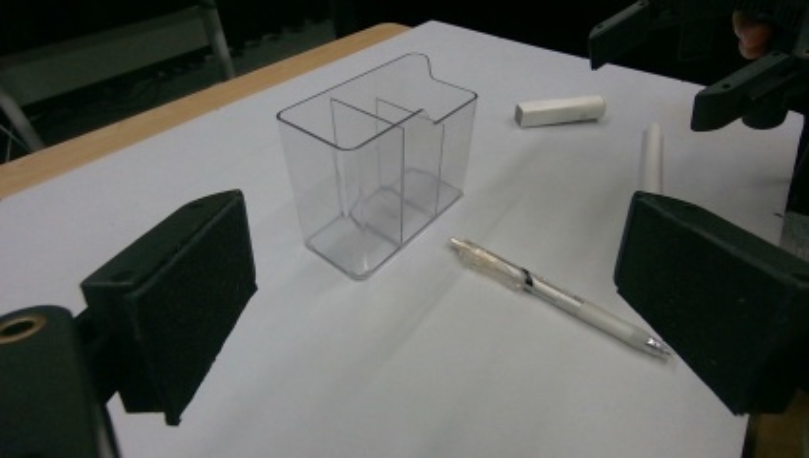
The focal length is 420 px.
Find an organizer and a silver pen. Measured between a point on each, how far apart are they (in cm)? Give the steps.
Organizer: pixel (378, 208), depth ≈ 25.2 cm
Silver pen: pixel (481, 260), depth ≈ 28.4 cm
Difference in the image plane ≈ 7.6 cm
Depth difference = 28.4 - 25.2 = 3.2 cm
Straight-line distance = √(difference in the image plane² + depth difference²) = √(7.6² + 3.2²) = 8.2 cm
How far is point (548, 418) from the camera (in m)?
0.211
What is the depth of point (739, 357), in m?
0.066
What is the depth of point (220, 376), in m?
0.227
